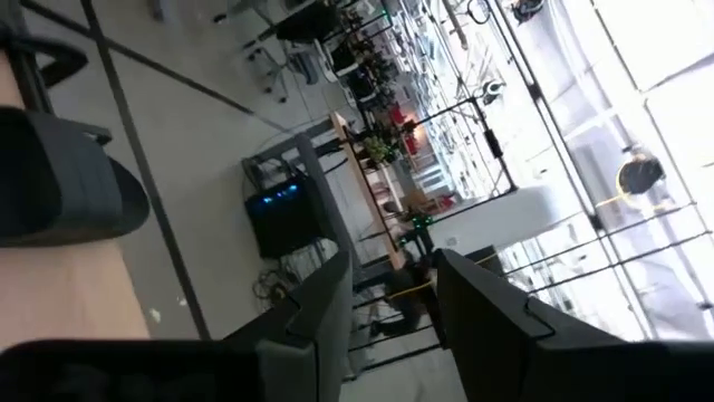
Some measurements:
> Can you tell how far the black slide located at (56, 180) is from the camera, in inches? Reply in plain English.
The black slide located at (56, 180) sits 9.6 in from the camera.
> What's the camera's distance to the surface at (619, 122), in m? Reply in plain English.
From where the picture was taken, the surface at (619, 122) is about 3.470 m away.
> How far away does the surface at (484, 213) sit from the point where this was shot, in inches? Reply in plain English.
The distance from the camera to the surface at (484, 213) is 136.9 in.
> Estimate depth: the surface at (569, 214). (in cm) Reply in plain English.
The camera sees the surface at (569, 214) at a depth of 332.0 cm.
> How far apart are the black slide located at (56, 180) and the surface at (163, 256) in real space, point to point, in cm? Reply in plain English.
The distance of the black slide located at (56, 180) from the surface at (163, 256) is about 166.2 cm.
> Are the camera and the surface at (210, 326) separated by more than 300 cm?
no
